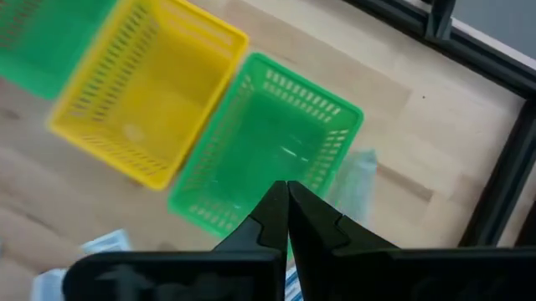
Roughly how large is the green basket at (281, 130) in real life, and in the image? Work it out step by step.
True size ≈ 15.5 cm
Edges: (223, 235), (309, 82)
Apparent size = √((309 − 223)² + (235 − 82)²) = 176 px
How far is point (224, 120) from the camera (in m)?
0.259
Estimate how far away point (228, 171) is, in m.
0.284
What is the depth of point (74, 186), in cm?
27.9
